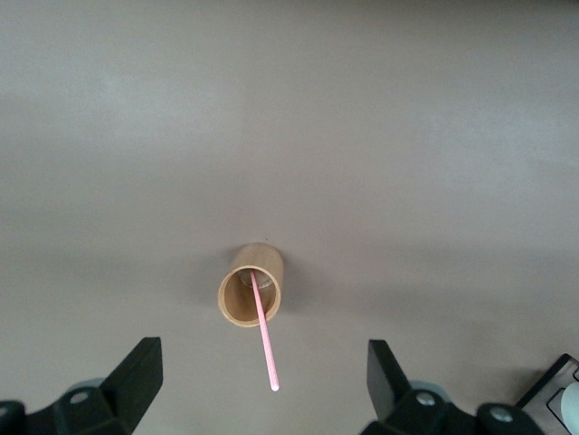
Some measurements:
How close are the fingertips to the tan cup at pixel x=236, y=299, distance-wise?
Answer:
32.7 centimetres
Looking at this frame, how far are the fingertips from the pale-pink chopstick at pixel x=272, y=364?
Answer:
23.1 centimetres
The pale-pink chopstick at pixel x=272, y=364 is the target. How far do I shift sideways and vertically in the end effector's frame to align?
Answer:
left by 0.8 centimetres and down by 12.0 centimetres
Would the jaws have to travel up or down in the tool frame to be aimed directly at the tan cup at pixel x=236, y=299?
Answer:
down
